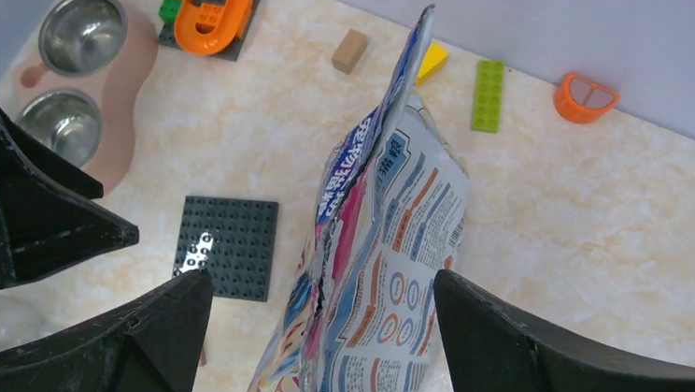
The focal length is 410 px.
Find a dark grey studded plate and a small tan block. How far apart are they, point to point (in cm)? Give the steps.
Dark grey studded plate: pixel (226, 235), depth ≈ 52.2 cm
Small tan block: pixel (353, 46), depth ≈ 53.5 cm
Offset across the image ≈ 30.0 cm
Depth offset = 53.5 - 52.2 = 1.3 cm
Straight-line distance = sqrt(offset across the image^2 + depth offset^2) = sqrt(30.0^2 + 1.3^2) = 30.0 cm
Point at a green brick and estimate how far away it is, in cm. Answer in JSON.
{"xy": [485, 123], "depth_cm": 51.0}
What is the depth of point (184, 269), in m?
0.520
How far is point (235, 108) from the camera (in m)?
0.566
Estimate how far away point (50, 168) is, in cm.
30.2
